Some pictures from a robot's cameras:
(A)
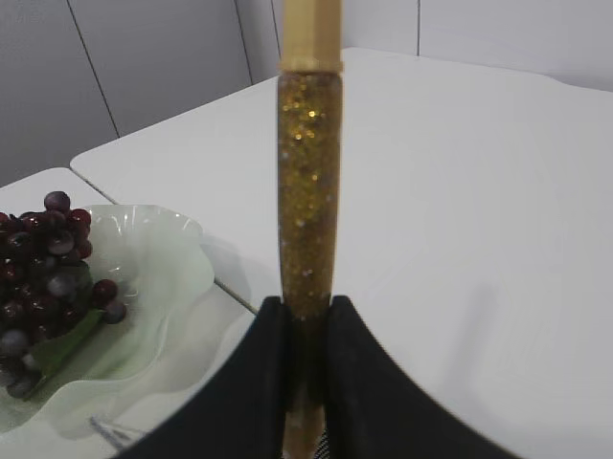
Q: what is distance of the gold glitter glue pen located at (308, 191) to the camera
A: roughly 97 mm
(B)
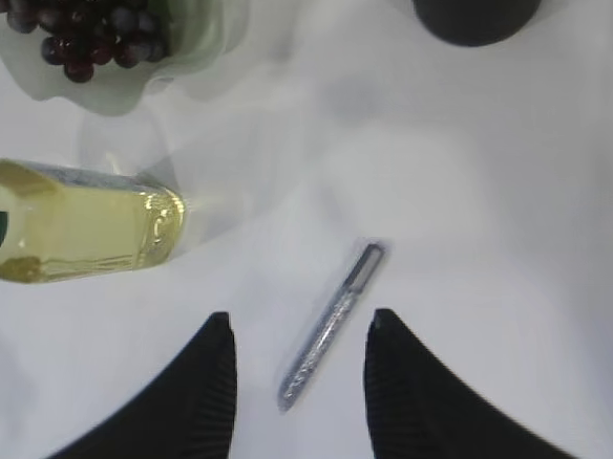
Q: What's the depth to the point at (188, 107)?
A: roughly 381 mm
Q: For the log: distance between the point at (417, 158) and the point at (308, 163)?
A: roughly 73 mm
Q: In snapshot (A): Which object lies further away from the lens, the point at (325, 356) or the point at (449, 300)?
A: the point at (449, 300)
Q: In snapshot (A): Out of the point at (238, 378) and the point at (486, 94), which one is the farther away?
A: the point at (486, 94)
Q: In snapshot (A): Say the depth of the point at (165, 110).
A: roughly 1095 mm
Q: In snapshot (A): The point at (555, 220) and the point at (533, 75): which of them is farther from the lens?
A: the point at (533, 75)
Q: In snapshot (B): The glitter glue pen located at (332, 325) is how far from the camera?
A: roughly 341 mm
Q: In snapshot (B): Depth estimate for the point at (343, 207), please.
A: roughly 348 mm
